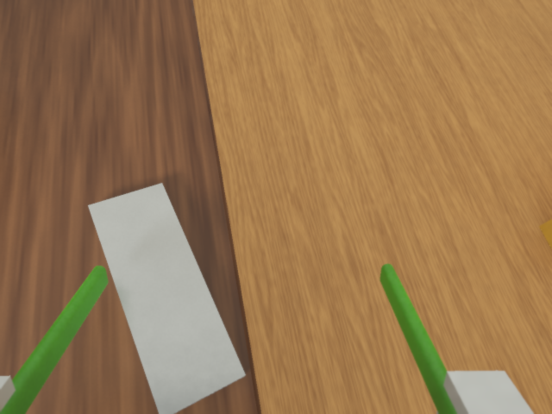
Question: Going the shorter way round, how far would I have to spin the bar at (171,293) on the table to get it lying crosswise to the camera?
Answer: ~63 degrees

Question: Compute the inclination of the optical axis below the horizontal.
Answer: ~59 degrees

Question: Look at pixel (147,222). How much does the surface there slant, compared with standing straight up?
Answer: ~90 degrees

